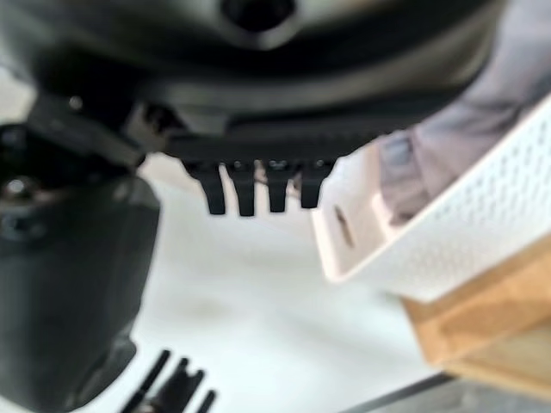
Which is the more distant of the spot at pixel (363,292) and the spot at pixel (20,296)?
The spot at pixel (363,292) is farther.
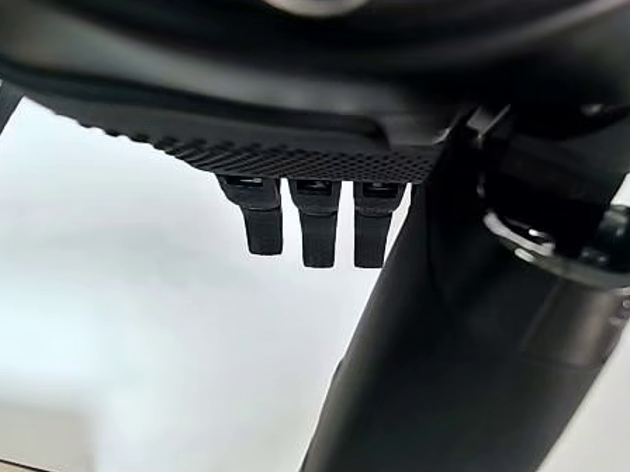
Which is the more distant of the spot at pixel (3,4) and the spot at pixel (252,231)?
The spot at pixel (252,231) is farther.
